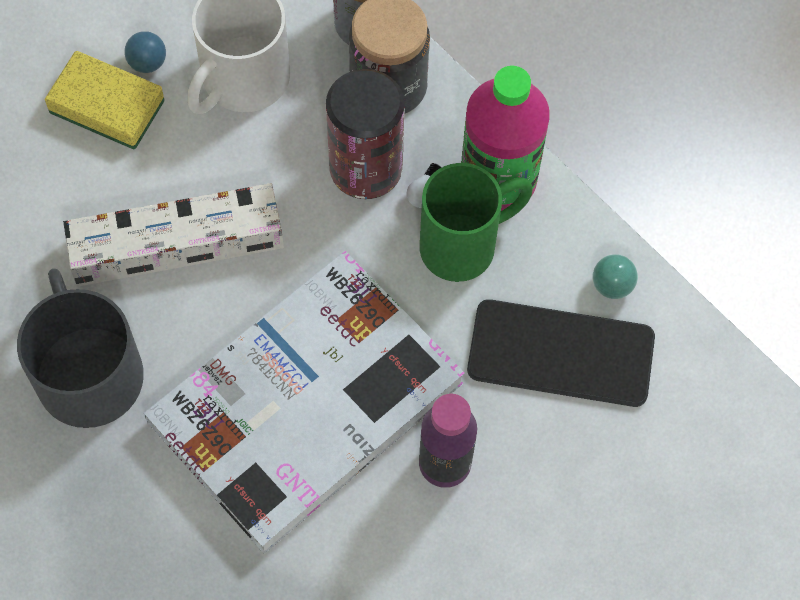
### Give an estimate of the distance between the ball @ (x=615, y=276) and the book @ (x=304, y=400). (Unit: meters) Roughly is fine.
~0.3 m

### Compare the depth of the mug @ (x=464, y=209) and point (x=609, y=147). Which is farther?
Point (x=609, y=147) is the more distant one.

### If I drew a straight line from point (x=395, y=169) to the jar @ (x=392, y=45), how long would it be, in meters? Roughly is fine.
About 0.1 m apart.

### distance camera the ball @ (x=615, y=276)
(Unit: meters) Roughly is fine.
Close to 1.4 m.

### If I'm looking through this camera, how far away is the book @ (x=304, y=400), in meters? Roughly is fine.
Close to 1.4 m.

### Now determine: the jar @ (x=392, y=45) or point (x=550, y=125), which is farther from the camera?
Farther: point (x=550, y=125)

